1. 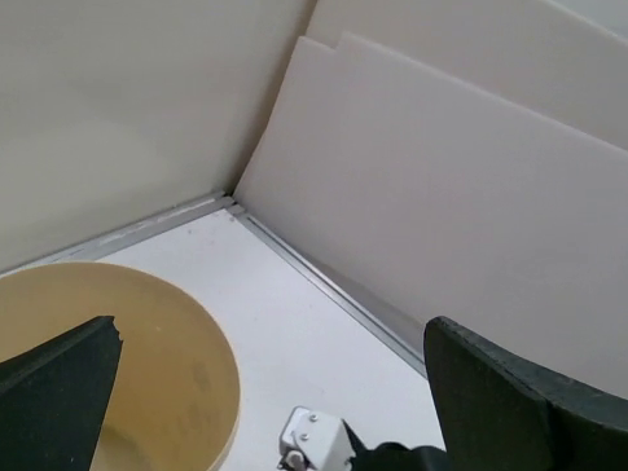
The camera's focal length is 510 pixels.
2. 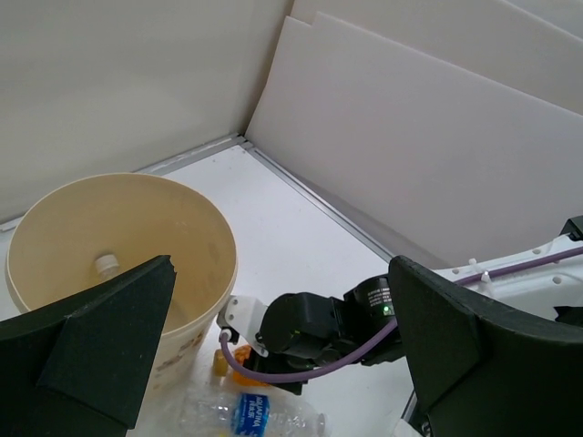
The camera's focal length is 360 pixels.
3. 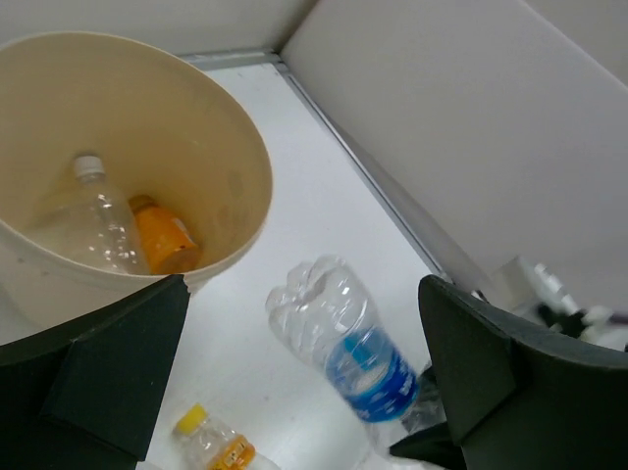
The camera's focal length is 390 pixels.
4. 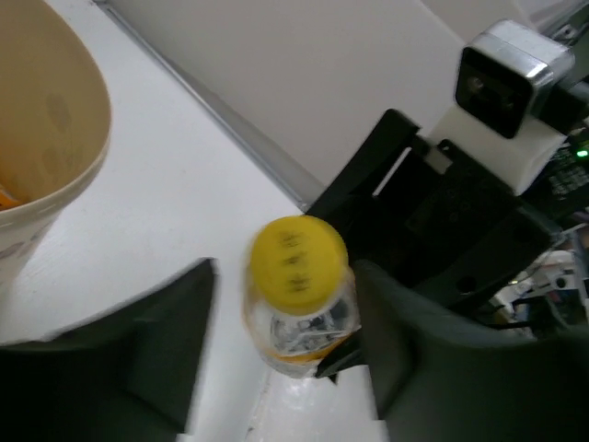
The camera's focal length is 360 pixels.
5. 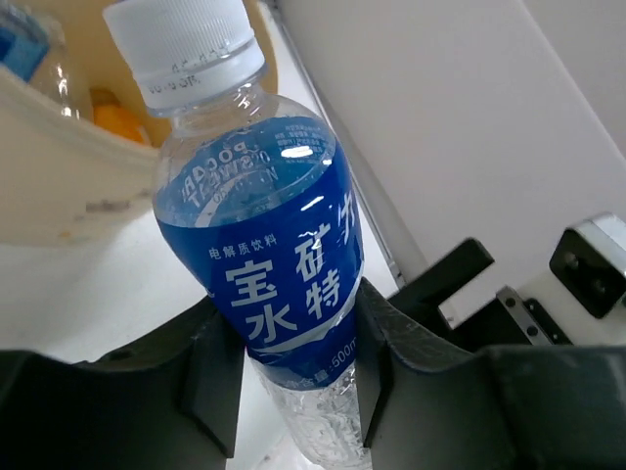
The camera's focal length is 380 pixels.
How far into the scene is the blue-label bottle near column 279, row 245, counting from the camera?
Roughly 8.8 centimetres
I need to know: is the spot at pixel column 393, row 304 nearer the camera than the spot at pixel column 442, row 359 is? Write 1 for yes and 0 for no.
0
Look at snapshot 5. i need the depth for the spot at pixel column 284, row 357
Roughly 11.2 centimetres
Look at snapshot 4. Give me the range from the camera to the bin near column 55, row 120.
Roughly 31.0 centimetres
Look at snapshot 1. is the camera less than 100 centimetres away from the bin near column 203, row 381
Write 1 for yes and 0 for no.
1
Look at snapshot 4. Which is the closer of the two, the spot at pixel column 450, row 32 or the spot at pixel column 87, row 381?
The spot at pixel column 87, row 381
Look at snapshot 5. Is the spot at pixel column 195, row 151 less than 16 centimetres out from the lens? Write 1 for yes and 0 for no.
1
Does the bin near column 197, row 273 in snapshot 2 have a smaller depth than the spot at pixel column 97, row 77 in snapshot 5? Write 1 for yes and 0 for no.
0
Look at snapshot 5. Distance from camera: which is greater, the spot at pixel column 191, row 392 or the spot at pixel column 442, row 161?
The spot at pixel column 442, row 161
